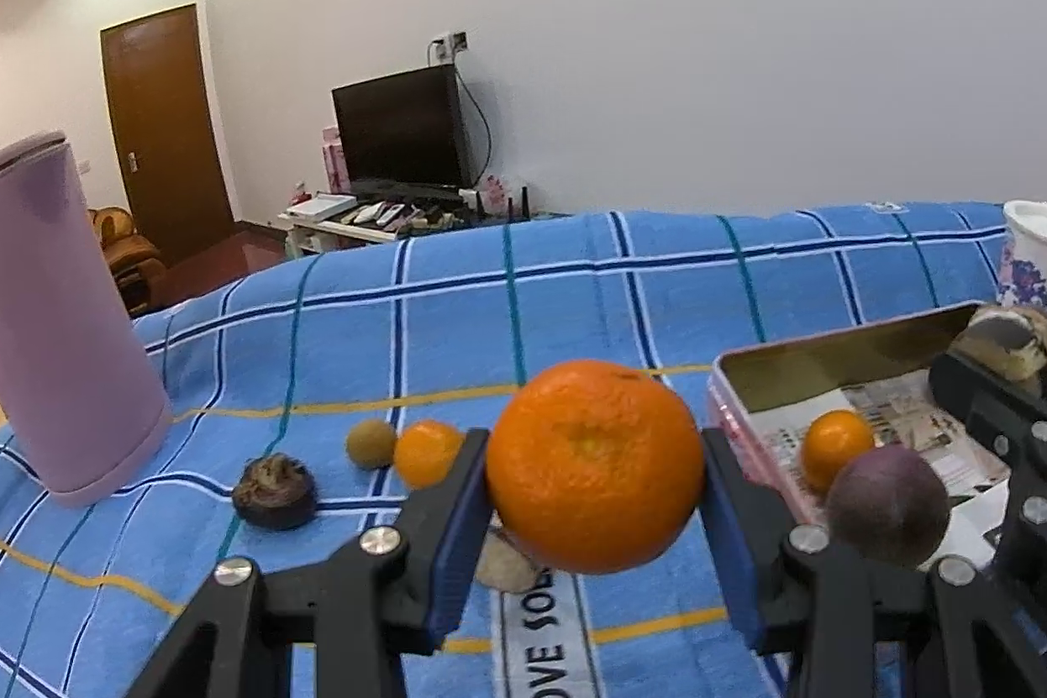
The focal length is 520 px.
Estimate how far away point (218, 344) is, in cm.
31.6
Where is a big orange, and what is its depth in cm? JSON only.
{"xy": [592, 452], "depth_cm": 9.3}
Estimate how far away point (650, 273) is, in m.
0.342
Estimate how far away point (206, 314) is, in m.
0.328
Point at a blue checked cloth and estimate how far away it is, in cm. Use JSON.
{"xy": [368, 354], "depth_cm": 31.2}
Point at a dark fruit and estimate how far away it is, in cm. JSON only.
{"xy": [886, 506], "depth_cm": 15.0}
